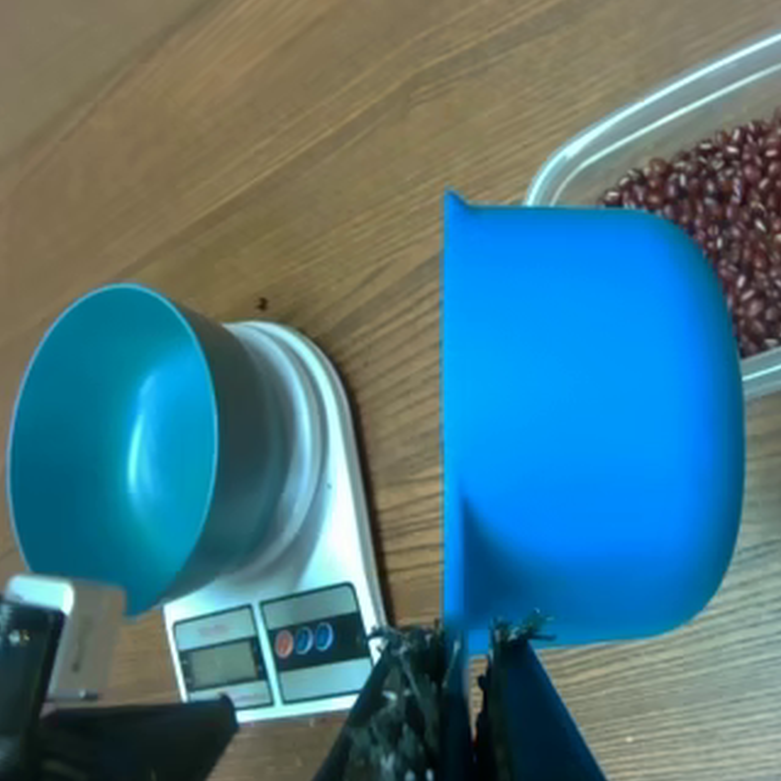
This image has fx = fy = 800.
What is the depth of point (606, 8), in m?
0.392
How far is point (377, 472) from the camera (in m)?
0.428
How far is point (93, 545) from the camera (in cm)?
43.2
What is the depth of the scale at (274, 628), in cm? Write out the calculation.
Actual size ≈ 20.0 cm
Opposite edges: (251, 721), (329, 365)
Size in pixels = √((329 − 251)² + (721 − 365)²) = 364 px
Distance from the camera = focal length × actual size ÷ size in pixels = 800 × 20.0 ÷ 364 = 44.0 cm
